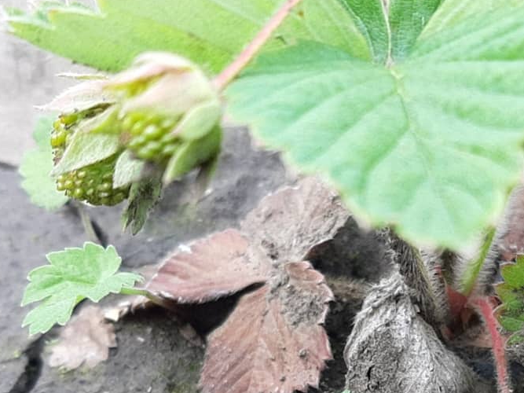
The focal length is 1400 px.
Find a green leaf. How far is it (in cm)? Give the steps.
Position in the image: (208, 16)
Edges: (12, 30), (380, 4)
Apparent size = sqrt((380 - 12)^2 + (30 - 4)^2) = 369 px
True size: about 4.3 cm
Distance from the camera = focal length * true size / apparent size = 1400 * 4.3 / 369 = 16.3 cm
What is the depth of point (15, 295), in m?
0.253
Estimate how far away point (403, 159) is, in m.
0.152
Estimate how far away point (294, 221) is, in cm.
24.3
